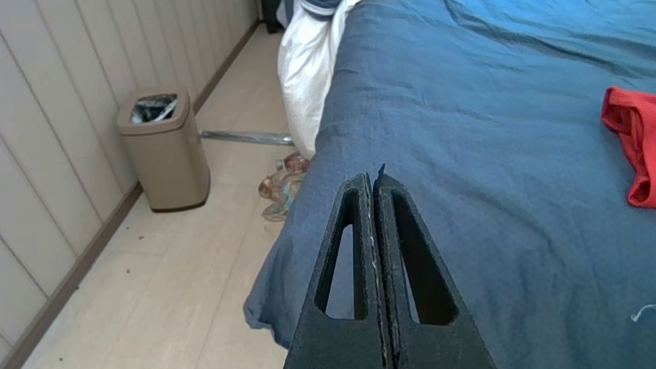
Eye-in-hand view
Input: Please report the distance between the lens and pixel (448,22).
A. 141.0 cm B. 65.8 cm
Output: B. 65.8 cm
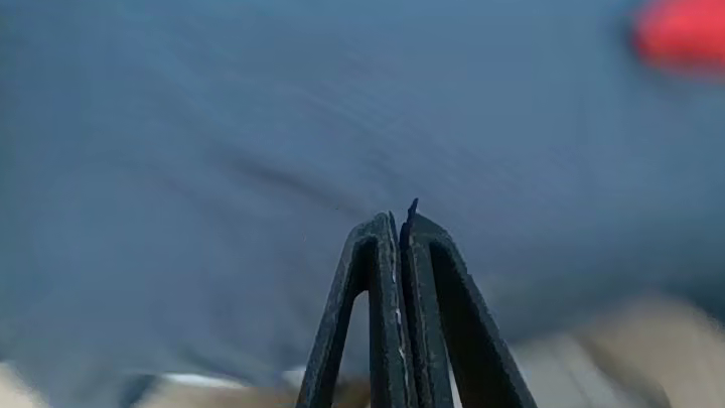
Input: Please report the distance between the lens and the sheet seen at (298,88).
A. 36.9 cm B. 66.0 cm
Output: A. 36.9 cm
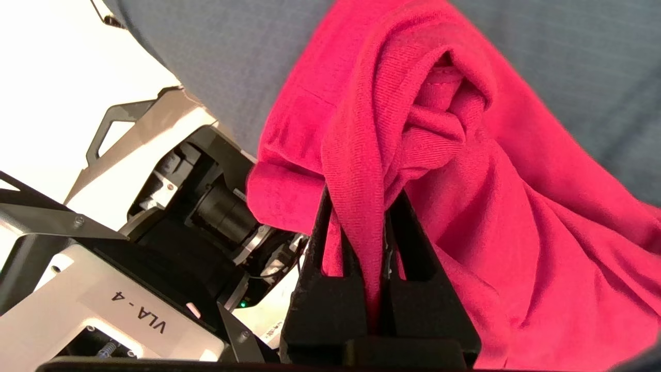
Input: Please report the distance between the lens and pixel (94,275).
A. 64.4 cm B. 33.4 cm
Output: B. 33.4 cm
